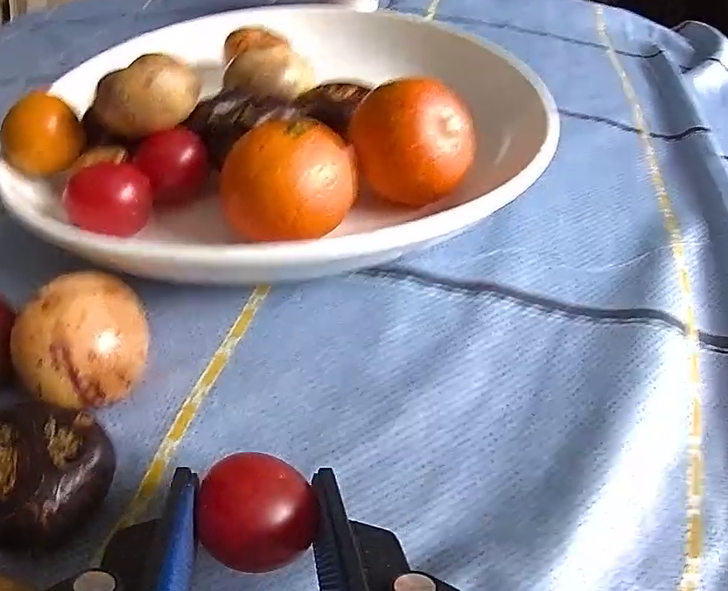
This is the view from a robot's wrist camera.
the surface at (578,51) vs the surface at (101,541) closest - the surface at (101,541)
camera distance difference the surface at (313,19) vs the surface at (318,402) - 161 mm
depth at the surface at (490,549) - 122 mm
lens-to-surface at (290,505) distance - 105 mm
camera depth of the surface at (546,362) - 165 mm
